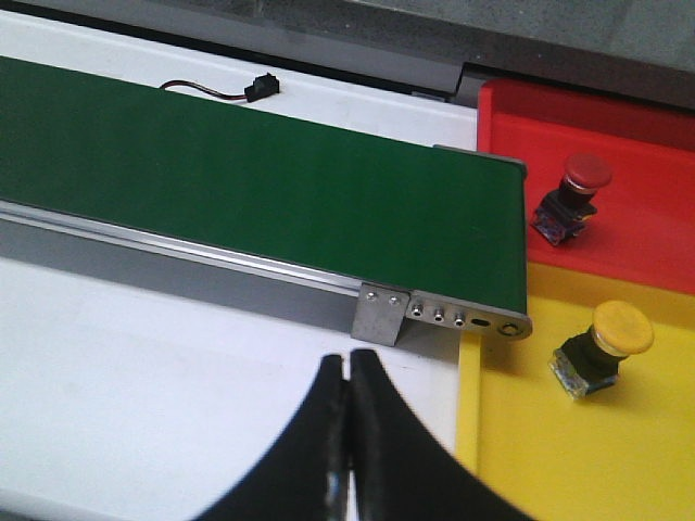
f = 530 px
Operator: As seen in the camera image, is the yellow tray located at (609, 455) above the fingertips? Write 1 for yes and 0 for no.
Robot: 0
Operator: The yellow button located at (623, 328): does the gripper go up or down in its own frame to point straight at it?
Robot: down
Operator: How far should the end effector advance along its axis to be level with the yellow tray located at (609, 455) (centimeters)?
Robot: 18.5 centimeters
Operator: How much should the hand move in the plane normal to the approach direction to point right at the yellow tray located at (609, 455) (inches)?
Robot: 6.9 inches right and 7.2 inches down
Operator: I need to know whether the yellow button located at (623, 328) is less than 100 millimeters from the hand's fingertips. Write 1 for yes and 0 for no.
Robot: 0
